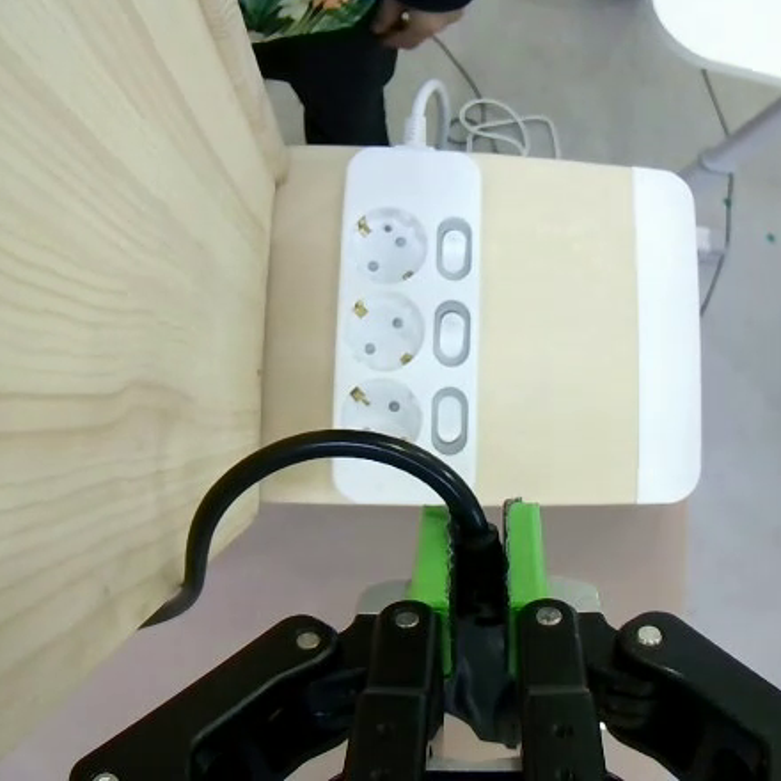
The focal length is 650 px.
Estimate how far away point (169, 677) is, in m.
0.359
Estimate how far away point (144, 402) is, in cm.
16.0
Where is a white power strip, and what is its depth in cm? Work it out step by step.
Pixel: (407, 338)
Edge pixels: (338, 313), (478, 316)
Apparent span = √((478 − 338)² + (316 − 313)²) = 140 px
Real span ≈ 6.8 cm
Distance = focal length × real span / apparent span = 650 × 6.8 / 140 = 31.6 cm
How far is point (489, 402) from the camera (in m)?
0.350
